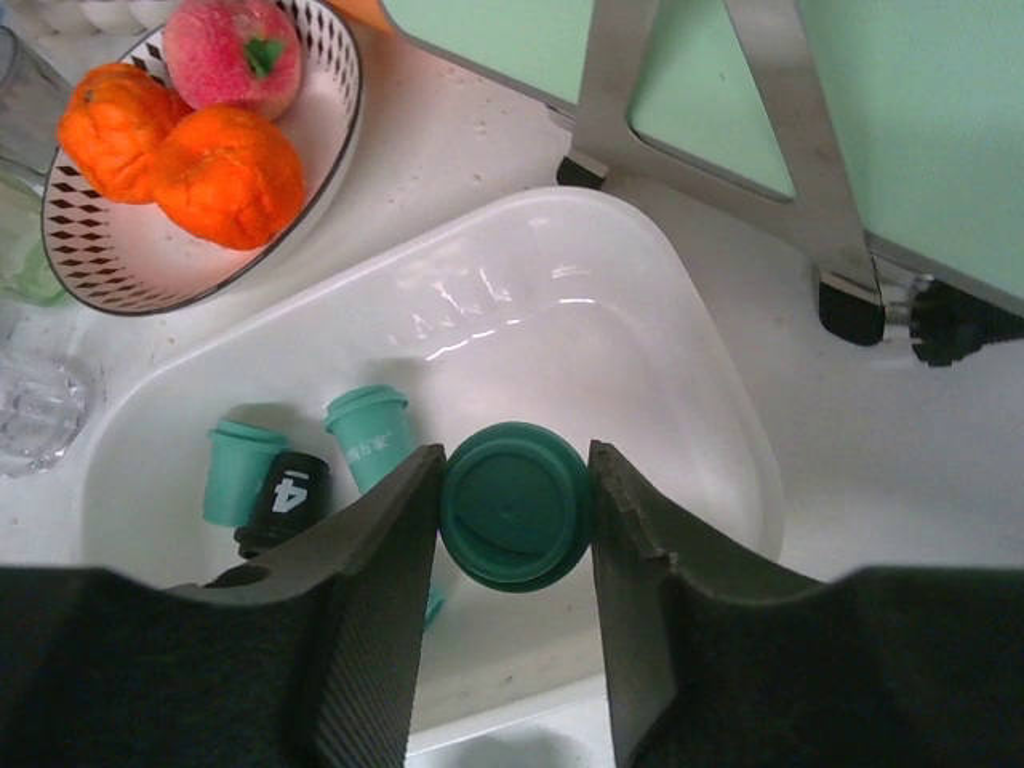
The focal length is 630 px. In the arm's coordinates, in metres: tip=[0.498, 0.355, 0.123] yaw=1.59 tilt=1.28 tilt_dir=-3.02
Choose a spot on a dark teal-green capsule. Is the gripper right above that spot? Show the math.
Dark teal-green capsule: at (516, 509)
Going straight down, the gripper lands at: (492, 463)
Gap right in the picture: about 0.009 m
Gap up in the picture: about -0.013 m
Picture right, in the arm's axes = (cos(yaw), sin(yaw)) = (cos(1.59), sin(1.59)) = (-0.019, 1.000)
Picture up, in the arm's axes = (-sin(yaw), cos(yaw)) = (-1.000, -0.019)
Move = gap right * picture right + gap up * picture up = 0.009 * (-0.019, 1.000) + (-0.013) * (-1.000, -0.019) = (0.013, 0.009) m
Target = tip + move = (0.498, 0.355) + (0.013, 0.009) = (0.511, 0.364) m
Distance to move = sqrt(0.013^2 + 0.009^2) = 0.016 m
Lined up (within 0.02 m)? 0.016 < 0.02, so yes
